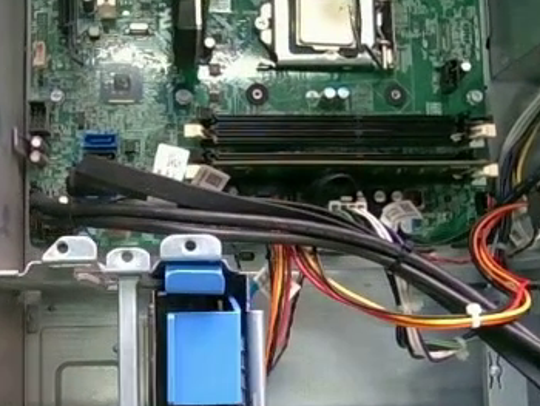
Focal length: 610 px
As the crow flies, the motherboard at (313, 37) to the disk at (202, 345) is 21.3 cm.
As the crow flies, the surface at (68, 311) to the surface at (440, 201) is 20.6 cm.
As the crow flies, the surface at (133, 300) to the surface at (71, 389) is 16.1 cm.
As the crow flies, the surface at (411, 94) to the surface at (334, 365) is 15.1 cm.
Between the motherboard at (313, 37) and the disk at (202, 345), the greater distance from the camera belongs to the motherboard.
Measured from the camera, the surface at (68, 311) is 30.7 cm away.
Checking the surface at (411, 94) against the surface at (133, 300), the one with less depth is the surface at (133, 300).
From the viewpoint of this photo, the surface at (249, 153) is 32.1 cm away.
